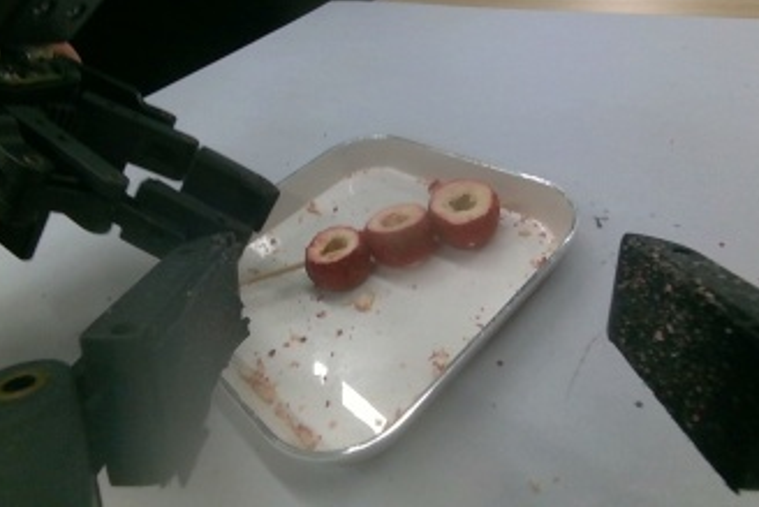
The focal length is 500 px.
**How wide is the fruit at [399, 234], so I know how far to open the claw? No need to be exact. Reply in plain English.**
Probably around 27 mm.

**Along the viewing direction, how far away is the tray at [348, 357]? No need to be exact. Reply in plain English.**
Close to 189 mm.

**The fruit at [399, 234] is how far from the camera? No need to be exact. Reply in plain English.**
207 mm.

